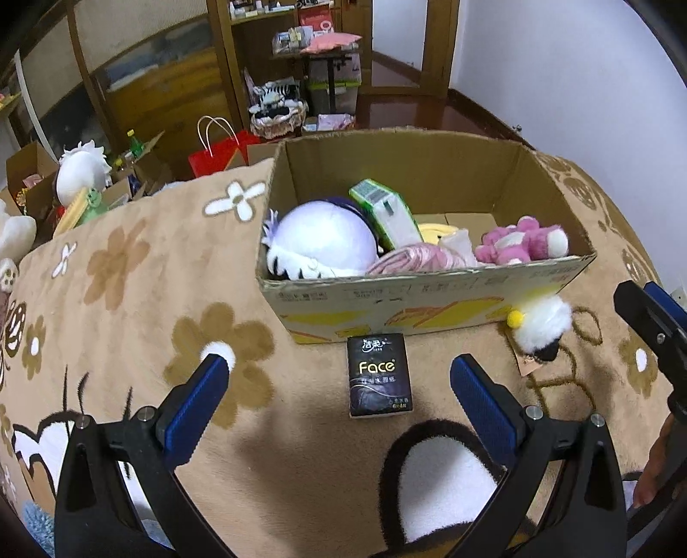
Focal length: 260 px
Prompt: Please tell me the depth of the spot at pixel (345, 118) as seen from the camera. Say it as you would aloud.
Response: forty-two inches

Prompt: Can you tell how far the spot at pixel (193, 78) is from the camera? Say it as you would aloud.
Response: thirty-two inches

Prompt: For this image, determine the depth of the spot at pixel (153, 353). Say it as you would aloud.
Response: eight inches

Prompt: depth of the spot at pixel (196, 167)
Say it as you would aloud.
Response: twenty-seven inches

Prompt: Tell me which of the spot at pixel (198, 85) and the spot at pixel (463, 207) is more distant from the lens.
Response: the spot at pixel (198, 85)

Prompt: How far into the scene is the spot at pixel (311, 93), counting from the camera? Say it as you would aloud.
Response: forty-seven inches

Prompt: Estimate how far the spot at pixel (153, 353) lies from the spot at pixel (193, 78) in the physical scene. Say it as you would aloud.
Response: fifty inches

